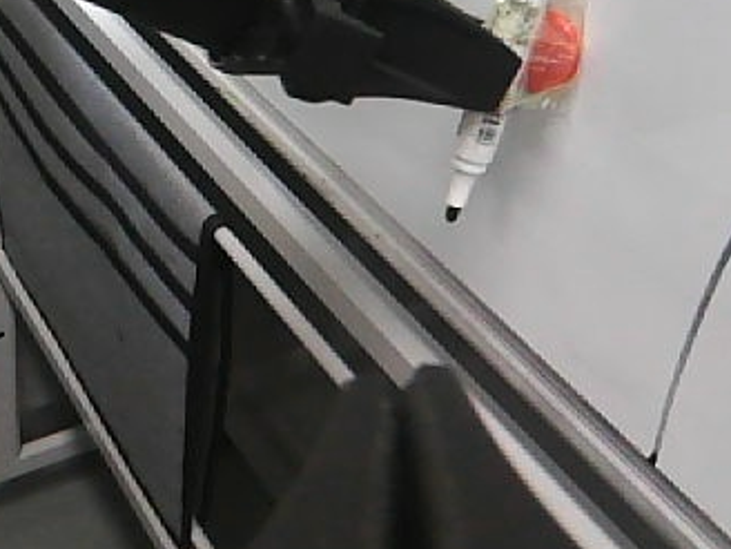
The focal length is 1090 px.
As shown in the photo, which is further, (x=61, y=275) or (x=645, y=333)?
(x=61, y=275)

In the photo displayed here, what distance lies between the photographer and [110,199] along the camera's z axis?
756 mm

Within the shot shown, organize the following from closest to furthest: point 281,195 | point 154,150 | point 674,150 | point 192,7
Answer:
point 192,7, point 674,150, point 281,195, point 154,150

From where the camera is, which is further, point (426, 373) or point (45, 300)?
point (45, 300)

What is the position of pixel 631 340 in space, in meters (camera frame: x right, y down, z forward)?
(0.090, 0.022, 0.370)

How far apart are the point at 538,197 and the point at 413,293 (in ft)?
0.331

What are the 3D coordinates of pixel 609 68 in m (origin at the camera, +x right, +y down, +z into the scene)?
(0.079, -0.066, 0.344)

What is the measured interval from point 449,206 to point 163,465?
0.456m

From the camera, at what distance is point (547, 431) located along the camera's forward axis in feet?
1.385

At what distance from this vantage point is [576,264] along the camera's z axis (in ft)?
1.256

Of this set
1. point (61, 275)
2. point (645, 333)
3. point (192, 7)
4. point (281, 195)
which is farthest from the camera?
point (61, 275)

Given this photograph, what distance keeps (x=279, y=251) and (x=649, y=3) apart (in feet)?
0.921

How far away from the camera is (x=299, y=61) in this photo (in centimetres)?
27.2

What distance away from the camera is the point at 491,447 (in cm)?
9.5

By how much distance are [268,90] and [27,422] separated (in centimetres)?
87.6

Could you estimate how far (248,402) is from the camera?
69.5 cm

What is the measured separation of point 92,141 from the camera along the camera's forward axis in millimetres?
760

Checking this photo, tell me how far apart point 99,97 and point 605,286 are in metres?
0.459

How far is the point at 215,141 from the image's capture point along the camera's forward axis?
1.975ft

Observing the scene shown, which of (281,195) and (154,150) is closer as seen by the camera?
(281,195)

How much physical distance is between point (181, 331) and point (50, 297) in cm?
28.4

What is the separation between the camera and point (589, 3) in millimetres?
342

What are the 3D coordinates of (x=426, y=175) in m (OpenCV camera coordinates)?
(0.025, -0.041, 0.444)
